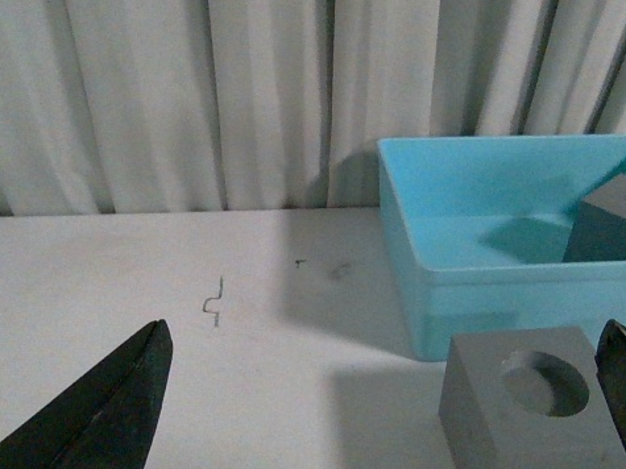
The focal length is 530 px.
Prompt: From this vantage point, how far off is the square-recess gray cube at <534, 444>? Use m. Reply in plain English.
Response: The distance from the camera to the square-recess gray cube at <534, 444> comes out to 0.273 m.

Prompt: Can you see if the square-recess gray cube at <534, 444> is left of the fingertips? True or false?
Response: false

Prompt: Relative to the claw's center line in the wrist camera, how far up or down is the square-recess gray cube at <534, 444>? Use m. Reply in plain English.
Response: The gripper's vertical error to the square-recess gray cube at <534, 444>, expressed in its own frame, is 0.171 m down.

